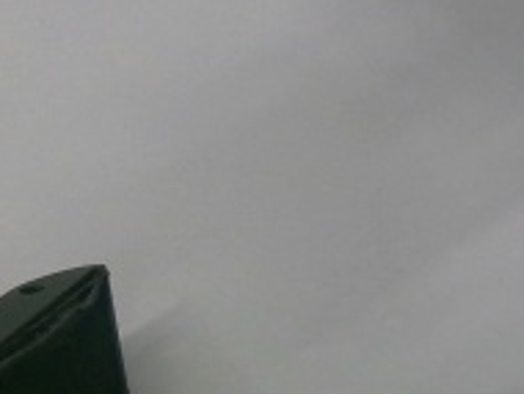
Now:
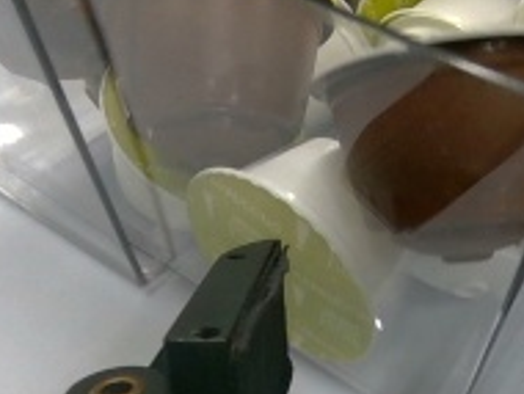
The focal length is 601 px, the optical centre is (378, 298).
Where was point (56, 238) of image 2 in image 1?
out of view
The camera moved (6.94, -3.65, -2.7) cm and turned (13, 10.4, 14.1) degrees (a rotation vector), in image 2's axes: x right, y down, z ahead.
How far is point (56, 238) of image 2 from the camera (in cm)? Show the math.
Same point in image 1: out of view, so can't triangulate
Depth ≈ 18.4 cm
